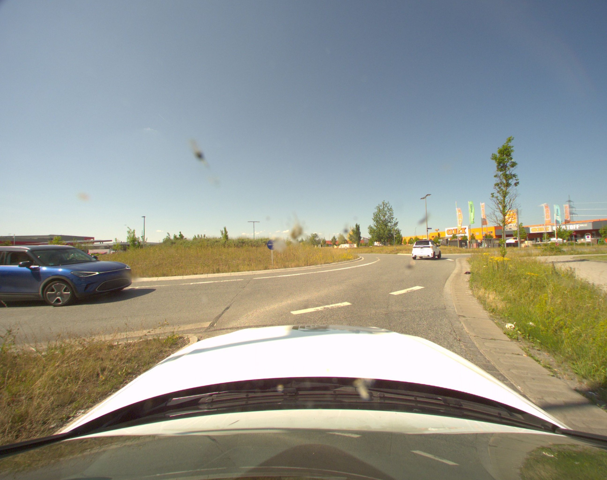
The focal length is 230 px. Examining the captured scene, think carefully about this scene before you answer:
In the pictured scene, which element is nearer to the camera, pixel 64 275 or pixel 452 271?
pixel 64 275

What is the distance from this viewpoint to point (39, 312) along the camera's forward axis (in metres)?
5.38

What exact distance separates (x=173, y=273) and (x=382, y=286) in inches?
364

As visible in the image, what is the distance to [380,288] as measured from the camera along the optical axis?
6812mm

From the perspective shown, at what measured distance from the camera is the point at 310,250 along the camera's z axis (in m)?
18.9

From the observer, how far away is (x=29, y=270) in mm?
5997

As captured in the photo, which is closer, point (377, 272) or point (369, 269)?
point (377, 272)

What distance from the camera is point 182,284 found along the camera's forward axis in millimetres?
8504

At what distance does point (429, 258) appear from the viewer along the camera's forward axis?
17578 millimetres

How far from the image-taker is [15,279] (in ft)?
19.4

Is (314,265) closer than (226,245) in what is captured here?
Yes

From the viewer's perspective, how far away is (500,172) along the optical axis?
11556 millimetres

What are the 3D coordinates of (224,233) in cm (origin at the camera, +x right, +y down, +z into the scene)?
(-761, -51, 2071)

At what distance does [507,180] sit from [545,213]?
58.8m

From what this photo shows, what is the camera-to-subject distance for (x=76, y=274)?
6260 mm

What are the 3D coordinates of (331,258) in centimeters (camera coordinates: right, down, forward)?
(167, 135, 1586)

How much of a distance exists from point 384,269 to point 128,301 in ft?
33.6

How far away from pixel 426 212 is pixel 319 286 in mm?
24902

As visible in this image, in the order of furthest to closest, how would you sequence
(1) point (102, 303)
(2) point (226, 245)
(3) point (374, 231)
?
1. (3) point (374, 231)
2. (2) point (226, 245)
3. (1) point (102, 303)

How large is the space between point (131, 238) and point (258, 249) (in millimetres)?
43951

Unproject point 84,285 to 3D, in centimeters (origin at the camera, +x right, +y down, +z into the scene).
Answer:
(-617, 129, 629)

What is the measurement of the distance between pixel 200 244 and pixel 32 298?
11.2 m

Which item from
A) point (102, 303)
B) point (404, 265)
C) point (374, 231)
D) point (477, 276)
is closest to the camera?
point (102, 303)
